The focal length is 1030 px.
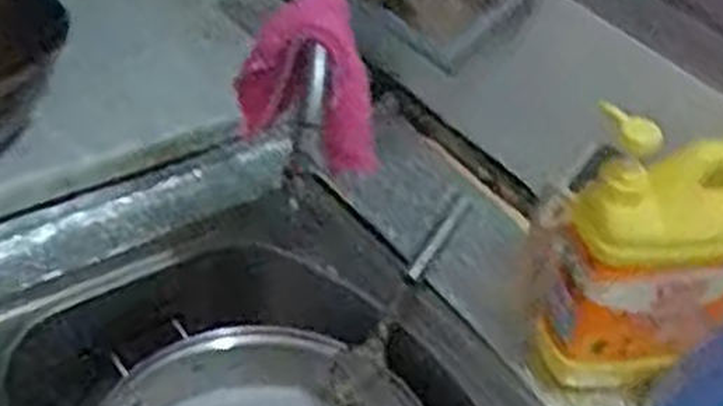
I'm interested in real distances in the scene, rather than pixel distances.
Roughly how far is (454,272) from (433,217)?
0.175 ft

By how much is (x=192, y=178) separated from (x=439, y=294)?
0.853 ft

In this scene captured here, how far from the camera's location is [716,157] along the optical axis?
2.446 feet

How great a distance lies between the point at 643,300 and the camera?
2.581 feet

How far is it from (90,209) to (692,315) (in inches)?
20.85

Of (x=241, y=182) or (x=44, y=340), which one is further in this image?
(x=241, y=182)

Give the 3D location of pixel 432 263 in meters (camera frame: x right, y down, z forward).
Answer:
(0.064, 0.055, 0.929)

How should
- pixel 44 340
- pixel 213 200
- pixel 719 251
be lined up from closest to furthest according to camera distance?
1. pixel 719 251
2. pixel 44 340
3. pixel 213 200

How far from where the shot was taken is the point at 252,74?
29.43 inches

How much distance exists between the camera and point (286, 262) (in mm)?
947

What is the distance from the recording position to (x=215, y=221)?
96.1 centimetres

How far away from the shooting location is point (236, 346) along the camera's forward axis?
92.8cm

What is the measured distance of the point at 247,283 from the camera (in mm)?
940

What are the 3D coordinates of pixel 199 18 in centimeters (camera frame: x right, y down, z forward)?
(-19.3, -22.0, 122.7)

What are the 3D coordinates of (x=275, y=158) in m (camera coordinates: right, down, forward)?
(-0.082, -0.042, 0.985)

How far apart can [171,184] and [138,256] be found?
0.079 m

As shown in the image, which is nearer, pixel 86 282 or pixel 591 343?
pixel 591 343

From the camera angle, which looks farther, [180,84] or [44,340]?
[180,84]

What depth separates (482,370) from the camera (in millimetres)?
912

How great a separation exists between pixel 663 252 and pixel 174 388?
43.6cm

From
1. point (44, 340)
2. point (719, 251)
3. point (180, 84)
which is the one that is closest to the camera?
point (719, 251)

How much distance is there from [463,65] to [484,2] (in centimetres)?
6.5

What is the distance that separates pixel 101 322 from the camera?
90.2 centimetres
